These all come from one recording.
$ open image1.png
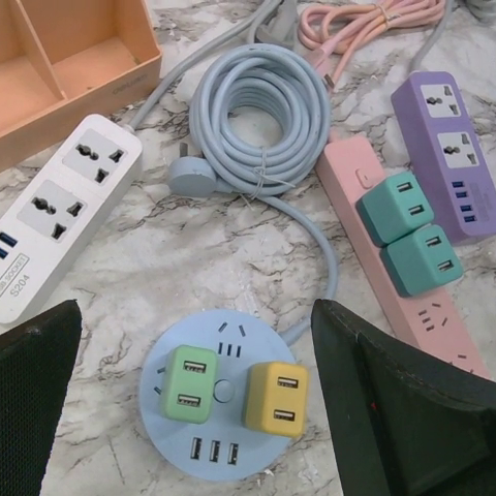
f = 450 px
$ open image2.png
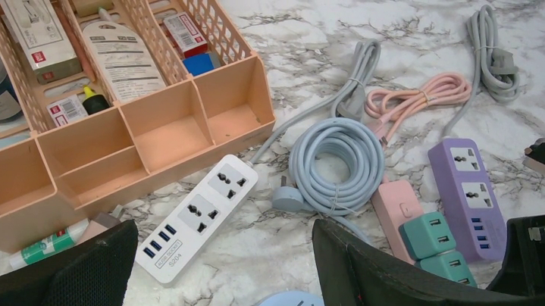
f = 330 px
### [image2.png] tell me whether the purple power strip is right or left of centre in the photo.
right

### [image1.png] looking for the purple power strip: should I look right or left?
right

